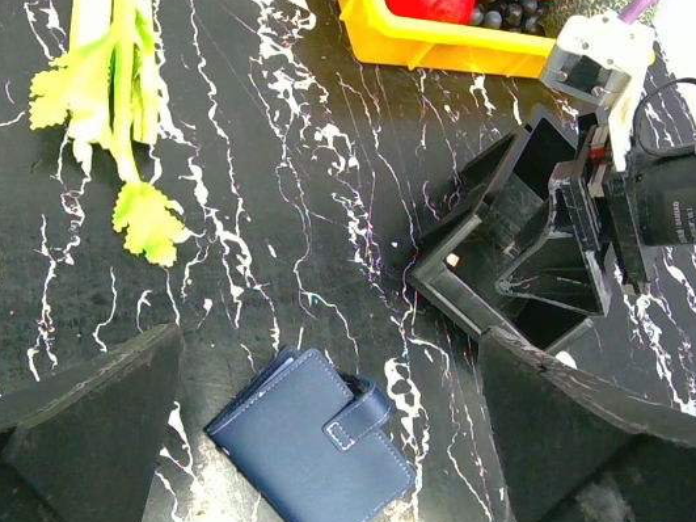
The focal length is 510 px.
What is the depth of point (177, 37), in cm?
37.5
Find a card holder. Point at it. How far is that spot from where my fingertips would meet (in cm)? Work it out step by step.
Where the fingertips would meet: at (326, 337), depth ≈ 14.9 cm
Card holder: at (300, 430), depth ≈ 29.8 cm
Forward = object depth - fingertip depth = 29.8 - 14.9 = 14.9 cm
Right of the fingertips ≈ -1.7 cm
Down from the fingertips ≈ 7.4 cm
Straight-line distance = √(forward² + right² + down²) = √(14.9² + (-1.7)² + 7.4²) = 16.7 cm
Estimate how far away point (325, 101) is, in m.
0.417
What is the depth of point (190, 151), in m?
0.351
